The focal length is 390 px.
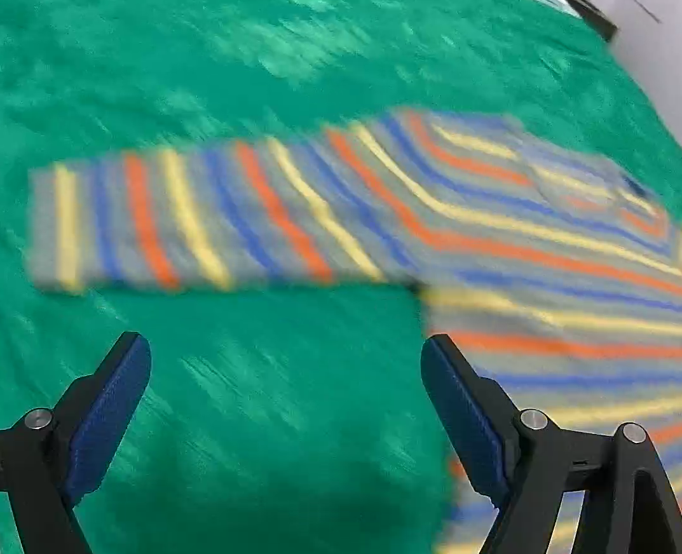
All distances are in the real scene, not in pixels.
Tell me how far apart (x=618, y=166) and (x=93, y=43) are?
61.1cm

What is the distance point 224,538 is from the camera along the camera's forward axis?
149mm

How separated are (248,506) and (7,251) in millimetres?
202

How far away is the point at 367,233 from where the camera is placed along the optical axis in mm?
246

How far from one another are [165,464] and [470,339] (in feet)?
0.597

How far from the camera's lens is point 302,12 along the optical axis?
380 millimetres

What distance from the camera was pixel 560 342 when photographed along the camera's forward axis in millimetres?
246

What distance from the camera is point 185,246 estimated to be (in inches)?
8.25

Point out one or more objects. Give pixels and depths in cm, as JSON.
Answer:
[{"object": "striped sweater", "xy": [510, 255], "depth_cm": 26.9}]

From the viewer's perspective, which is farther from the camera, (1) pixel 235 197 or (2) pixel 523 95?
(2) pixel 523 95

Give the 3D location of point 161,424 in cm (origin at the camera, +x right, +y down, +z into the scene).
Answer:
(-8.3, 7.4, 16.6)

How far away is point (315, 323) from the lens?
0.212m

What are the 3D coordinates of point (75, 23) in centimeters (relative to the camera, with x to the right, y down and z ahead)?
(-29.0, -28.0, 29.2)

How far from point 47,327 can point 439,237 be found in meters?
0.248

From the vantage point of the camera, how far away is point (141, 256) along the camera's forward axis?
199 mm

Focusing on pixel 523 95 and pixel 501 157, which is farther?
pixel 523 95

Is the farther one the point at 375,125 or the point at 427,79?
the point at 427,79

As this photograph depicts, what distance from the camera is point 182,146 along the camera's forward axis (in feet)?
0.799
